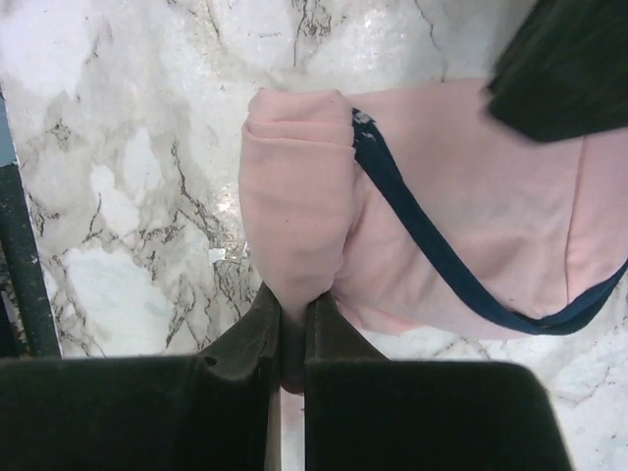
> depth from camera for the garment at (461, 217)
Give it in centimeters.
13.9 cm
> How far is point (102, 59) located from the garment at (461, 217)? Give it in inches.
5.5 in
